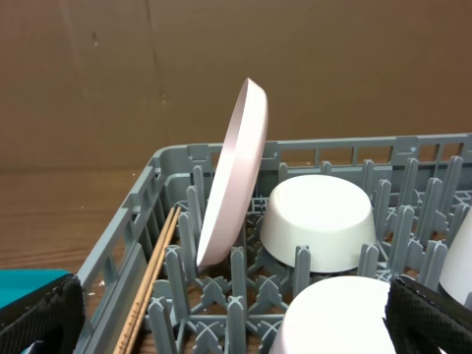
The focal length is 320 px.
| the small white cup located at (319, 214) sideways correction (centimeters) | right 8 |
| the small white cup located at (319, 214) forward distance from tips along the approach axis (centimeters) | 18 |
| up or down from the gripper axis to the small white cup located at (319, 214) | down |
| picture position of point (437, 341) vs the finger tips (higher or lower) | lower |
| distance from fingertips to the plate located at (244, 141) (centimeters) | 15 |
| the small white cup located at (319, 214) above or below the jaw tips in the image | above |
